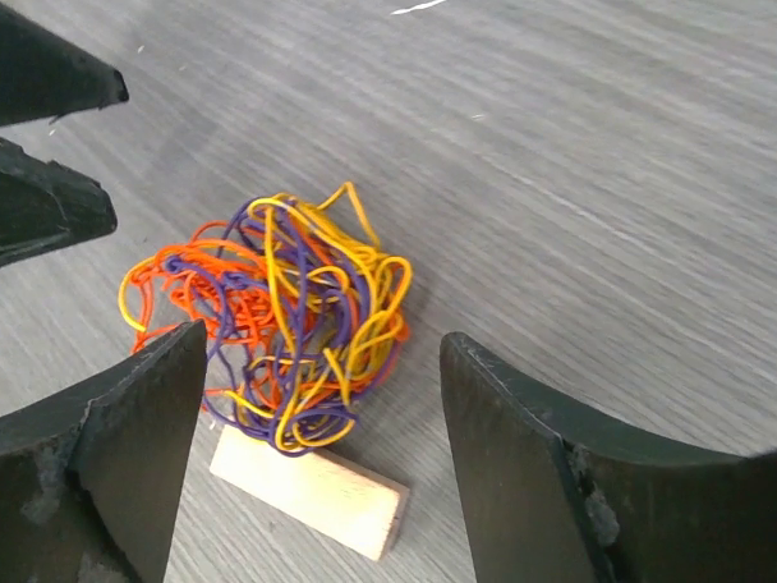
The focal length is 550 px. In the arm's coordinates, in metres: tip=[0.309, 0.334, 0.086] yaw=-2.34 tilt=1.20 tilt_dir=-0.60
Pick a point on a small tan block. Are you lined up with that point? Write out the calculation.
Small tan block: pixel (341, 499)
Where the gripper would land if it went straight down: (381, 363)
Offset right in the picture ~ -0.017 m
Offset up in the picture ~ -0.046 m
Picture right, in the arm's axes = (cos(yaw), sin(yaw)) = (cos(-2.34), sin(-2.34)) = (-0.696, -0.718)
Picture up, in the arm's axes = (-sin(yaw), cos(yaw)) = (0.718, -0.696)
Move = offset right * picture right + offset up * picture up = -0.017 * (-0.696, -0.718) + (-0.046) * (0.718, -0.696) = (-0.021, 0.044) m
Goal = tip + move = (0.309, 0.334) + (-0.021, 0.044) = (0.288, 0.378) m
Distance to move = sqrt((-0.021)**2 + 0.044**2) = 0.049 m
Lined up (within 0.02 m)? 0.049 >= 0.02, so no
